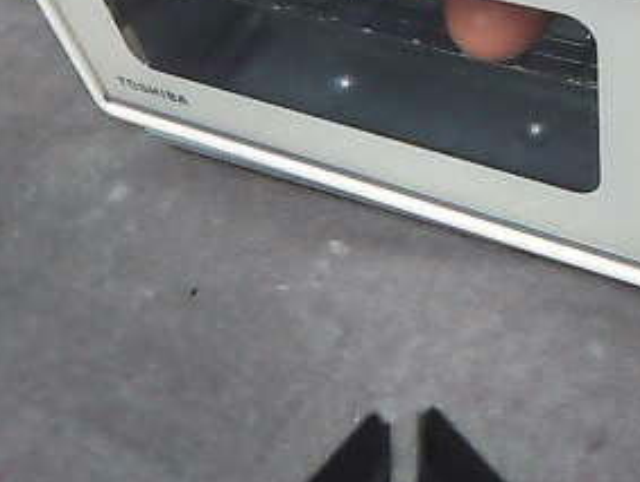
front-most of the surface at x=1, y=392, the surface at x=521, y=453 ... the surface at x=521, y=453
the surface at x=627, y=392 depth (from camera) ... 15.5 in
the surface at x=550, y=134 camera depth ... 18.0 in
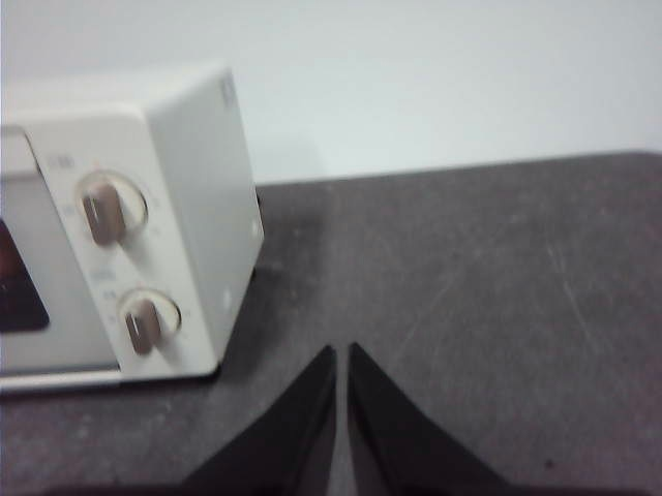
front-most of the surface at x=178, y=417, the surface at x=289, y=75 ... the surface at x=178, y=417
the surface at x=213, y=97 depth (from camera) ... 13.6 in
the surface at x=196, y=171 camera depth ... 11.6 in
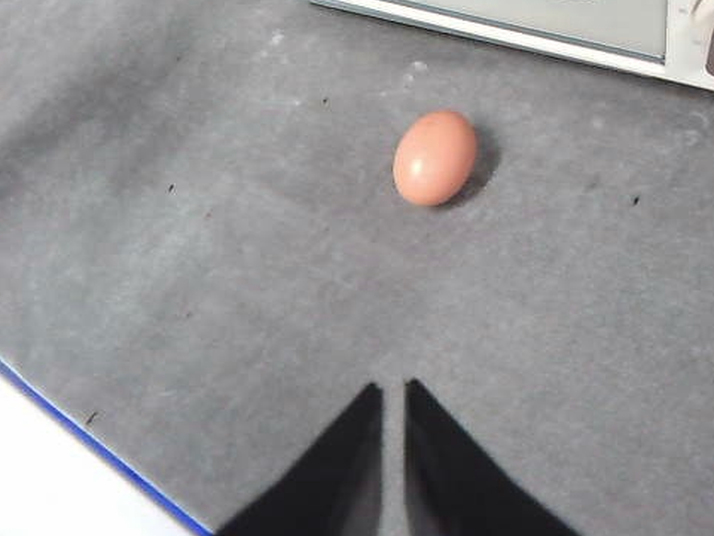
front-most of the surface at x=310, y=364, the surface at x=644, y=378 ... the surface at x=644, y=378
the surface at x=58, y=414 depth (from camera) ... 16.6 in
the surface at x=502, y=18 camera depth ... 14.9 in
